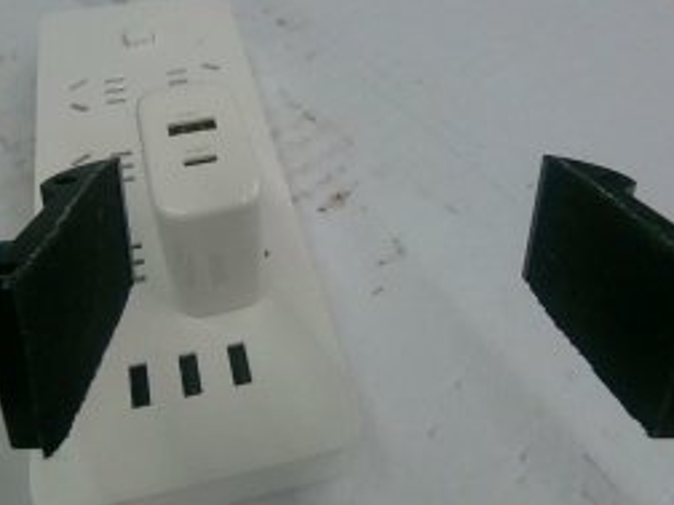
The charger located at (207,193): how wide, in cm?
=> 2.5 cm
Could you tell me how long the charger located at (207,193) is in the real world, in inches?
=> 2.5 in
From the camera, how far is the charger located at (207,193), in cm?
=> 14.0 cm
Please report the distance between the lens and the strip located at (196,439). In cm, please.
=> 15.1 cm
